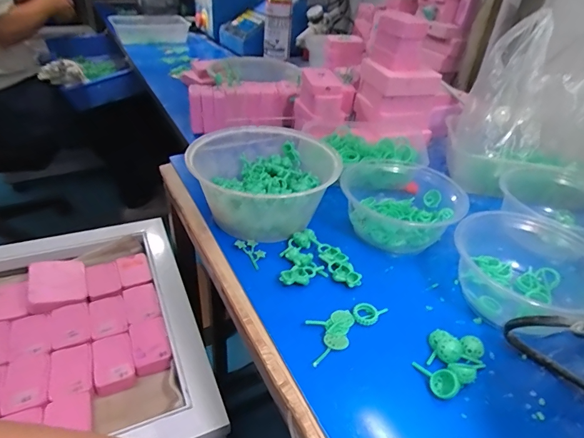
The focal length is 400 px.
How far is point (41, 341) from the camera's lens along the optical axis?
0.501m

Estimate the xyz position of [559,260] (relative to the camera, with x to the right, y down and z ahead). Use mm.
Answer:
(301, 47, 446)

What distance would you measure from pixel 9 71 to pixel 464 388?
1.127 metres

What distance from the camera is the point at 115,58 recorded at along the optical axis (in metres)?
1.327

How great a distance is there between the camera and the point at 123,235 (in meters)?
0.664

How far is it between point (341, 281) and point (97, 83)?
916 mm

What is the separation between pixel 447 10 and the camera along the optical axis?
84.1 centimetres

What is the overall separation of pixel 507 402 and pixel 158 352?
393 mm

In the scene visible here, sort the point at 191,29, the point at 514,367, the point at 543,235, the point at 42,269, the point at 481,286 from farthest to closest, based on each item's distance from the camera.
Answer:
the point at 191,29 > the point at 42,269 > the point at 543,235 > the point at 481,286 > the point at 514,367

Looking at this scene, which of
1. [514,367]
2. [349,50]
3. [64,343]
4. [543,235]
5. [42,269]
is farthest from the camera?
[349,50]

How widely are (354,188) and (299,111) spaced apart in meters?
0.196

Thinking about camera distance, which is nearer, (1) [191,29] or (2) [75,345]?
(2) [75,345]

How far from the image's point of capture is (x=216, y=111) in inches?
25.94

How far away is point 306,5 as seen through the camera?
105.4cm

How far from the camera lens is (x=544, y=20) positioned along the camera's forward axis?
519mm

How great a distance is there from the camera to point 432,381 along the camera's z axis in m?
0.306

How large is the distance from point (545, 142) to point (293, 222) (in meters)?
0.349

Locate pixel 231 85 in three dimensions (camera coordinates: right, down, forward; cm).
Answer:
(-10.2, -22.4, 66.7)

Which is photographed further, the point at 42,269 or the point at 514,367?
the point at 42,269

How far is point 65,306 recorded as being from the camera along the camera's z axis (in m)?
0.551

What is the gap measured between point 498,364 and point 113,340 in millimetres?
449

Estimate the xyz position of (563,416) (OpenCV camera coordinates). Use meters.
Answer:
(0.204, 0.148, 0.298)
